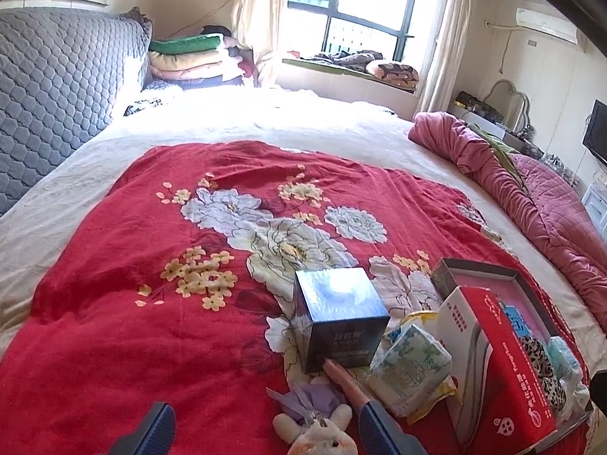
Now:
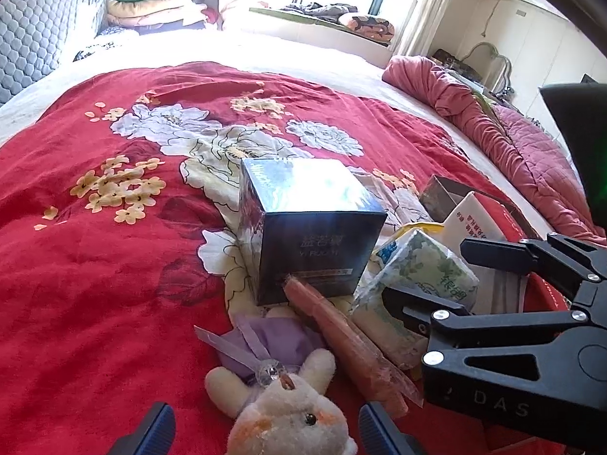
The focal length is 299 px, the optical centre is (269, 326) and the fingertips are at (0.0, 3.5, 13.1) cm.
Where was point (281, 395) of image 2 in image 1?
[319, 430]
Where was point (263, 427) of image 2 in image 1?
[309, 447]
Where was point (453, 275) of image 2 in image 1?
[433, 354]
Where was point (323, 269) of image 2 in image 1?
[349, 351]
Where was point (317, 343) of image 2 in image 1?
[342, 400]
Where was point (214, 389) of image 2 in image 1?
[279, 426]
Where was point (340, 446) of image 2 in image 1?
out of view
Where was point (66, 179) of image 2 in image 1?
[155, 263]
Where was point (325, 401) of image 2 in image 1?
[344, 434]
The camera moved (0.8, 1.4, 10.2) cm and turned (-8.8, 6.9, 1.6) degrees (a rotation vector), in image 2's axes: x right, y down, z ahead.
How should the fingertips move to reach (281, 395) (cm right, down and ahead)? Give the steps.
In image 1: (319, 430)
Lens distortion: too large to triangulate
Depth: about 12.1 cm
Right of the camera = (x - centre x) * depth / focal length = (281 - 269) * 12.1 / 299 = 0.5 cm
Down from the camera = (y - centre y) * depth / focal length = (395 - 326) * 12.1 / 299 = 2.8 cm
Offset = (right, down, depth) - fingertips = (0.5, 2.8, 12.1) - (0.0, 3.5, 13.1) = (0.5, -0.7, -1.0) cm
Between the fingers? yes
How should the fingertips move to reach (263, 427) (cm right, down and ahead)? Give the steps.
In image 1: (309, 447)
Lens distortion: too large to triangulate
Depth: about 11.6 cm
Right of the camera = (x - centre x) * depth / focal length = (263 - 269) * 11.6 / 299 = -0.2 cm
Down from the camera = (y - centre y) * depth / focal length = (427 - 326) * 11.6 / 299 = 3.9 cm
Offset = (right, down, depth) - fingertips = (-0.2, 3.9, 11.6) - (0.0, 3.5, 13.1) = (-0.2, 0.4, -1.5) cm
Between the fingers? yes
